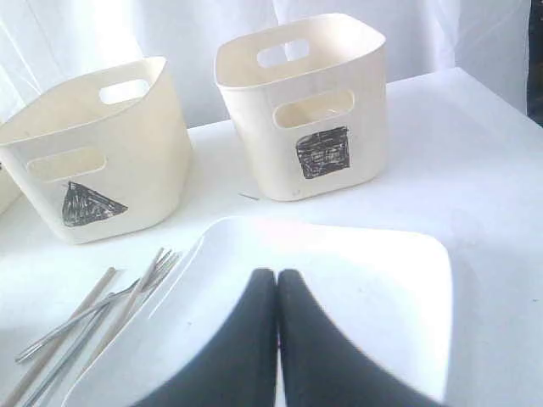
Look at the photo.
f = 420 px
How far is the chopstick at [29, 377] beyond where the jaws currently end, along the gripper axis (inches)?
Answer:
Estimated 5.5 inches.
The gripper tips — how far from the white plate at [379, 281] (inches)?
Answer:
7.9 inches away.
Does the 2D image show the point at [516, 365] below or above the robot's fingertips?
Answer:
In the 2D image, the point at [516, 365] is below the robot's fingertips.
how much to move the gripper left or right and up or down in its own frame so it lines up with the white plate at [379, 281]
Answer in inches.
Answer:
Shift 3.1 inches right and 3.8 inches down.
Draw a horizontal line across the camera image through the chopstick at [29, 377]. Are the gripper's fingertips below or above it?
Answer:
The gripper's fingertips appear above the chopstick at [29, 377] in the camera image.
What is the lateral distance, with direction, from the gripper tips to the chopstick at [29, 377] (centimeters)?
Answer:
Around 17.6 centimeters left.
